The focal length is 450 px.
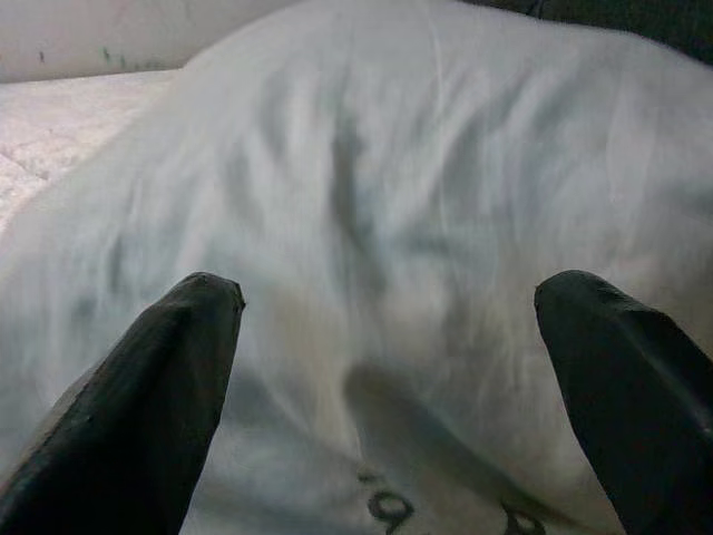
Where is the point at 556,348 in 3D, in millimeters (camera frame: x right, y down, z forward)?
(43, 18, 97)

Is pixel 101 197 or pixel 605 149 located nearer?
pixel 605 149

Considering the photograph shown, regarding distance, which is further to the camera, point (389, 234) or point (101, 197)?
point (101, 197)

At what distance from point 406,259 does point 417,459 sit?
63mm

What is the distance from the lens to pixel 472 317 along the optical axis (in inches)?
5.41

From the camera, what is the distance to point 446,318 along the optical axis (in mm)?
138

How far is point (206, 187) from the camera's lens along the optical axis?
164 millimetres

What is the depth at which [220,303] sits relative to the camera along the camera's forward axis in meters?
0.091

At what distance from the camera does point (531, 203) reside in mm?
140

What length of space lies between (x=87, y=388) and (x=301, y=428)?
9.0 centimetres

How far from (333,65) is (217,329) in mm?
142

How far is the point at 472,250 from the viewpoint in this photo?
0.140 metres

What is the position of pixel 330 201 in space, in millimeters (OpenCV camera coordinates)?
(-8, -20, 150)

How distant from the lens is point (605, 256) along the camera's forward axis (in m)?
0.132

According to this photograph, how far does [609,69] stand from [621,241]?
7.0 centimetres

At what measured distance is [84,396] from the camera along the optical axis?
0.201ft

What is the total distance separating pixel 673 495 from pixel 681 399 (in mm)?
13

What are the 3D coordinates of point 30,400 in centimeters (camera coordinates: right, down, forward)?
(-11.2, 4.7, 15.6)

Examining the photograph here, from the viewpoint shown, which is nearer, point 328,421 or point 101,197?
point 328,421

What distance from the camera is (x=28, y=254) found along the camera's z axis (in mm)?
163

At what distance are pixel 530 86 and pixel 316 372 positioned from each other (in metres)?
0.119
